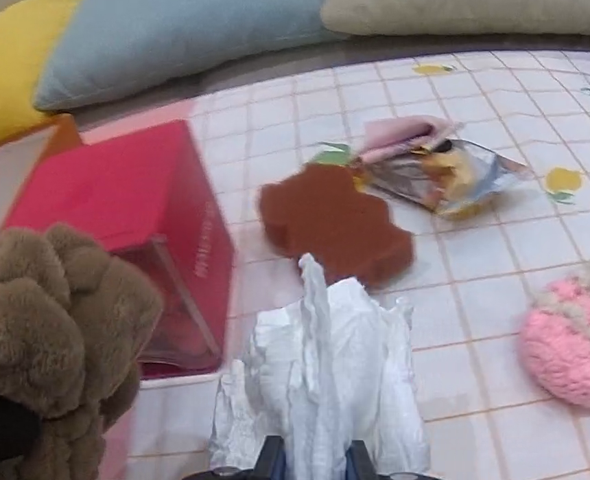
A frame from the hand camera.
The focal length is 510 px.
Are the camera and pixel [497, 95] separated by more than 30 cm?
Yes

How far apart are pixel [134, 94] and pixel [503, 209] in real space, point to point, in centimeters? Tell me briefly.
Pixel [134, 94] and pixel [503, 209] sit about 53.7 cm from each other.

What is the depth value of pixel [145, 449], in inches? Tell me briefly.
Seen from the camera, pixel [145, 449] lies at a depth of 11.4 in.

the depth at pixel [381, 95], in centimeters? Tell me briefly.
Measured from the camera, pixel [381, 95] is 53.0 cm away.

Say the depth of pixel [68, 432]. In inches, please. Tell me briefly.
The depth of pixel [68, 432] is 5.9 in.

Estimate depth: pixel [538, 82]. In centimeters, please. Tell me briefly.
From the viewpoint of this photo, pixel [538, 82] is 51.0 cm away.

